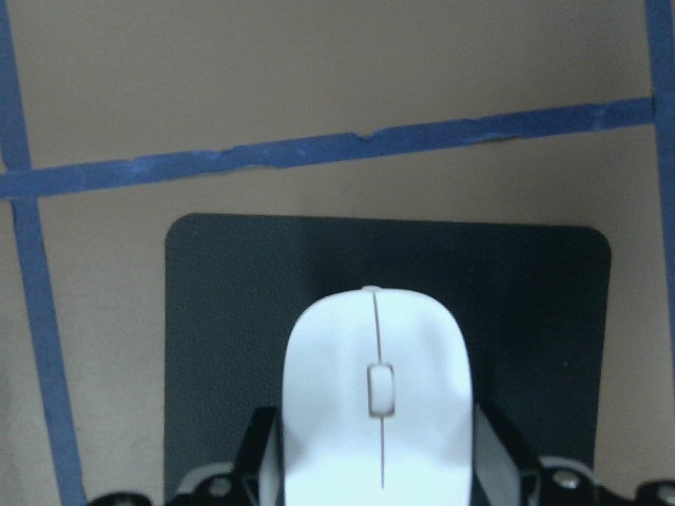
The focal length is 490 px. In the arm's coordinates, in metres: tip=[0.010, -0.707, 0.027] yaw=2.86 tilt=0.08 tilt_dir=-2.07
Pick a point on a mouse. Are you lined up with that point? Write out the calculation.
Mouse: pixel (378, 392)
Going straight down, the gripper lands at: (376, 432)
Error right in the image ≈ -0.001 m
Error up in the image ≈ 0.016 m
Image right, in the arm's axes = (cos(yaw), sin(yaw)) = (cos(2.86), sin(2.86)) = (-0.961, 0.278)
Image up, in the arm's axes = (-sin(yaw), cos(yaw)) = (-0.278, -0.961)
Move = error right × image right + error up × image up = -0.001 × (-0.961, 0.278) + 0.016 × (-0.278, -0.961) = (-0.003, -0.016) m
Target = tip + move = (0.010, -0.707) + (-0.003, -0.016) = (0.007, -0.723) m
Distance to move = √((-0.003)² + (-0.016)²) = 0.016 m
Lined up (within 0.02 m)? 0.016 < 0.02, so yes
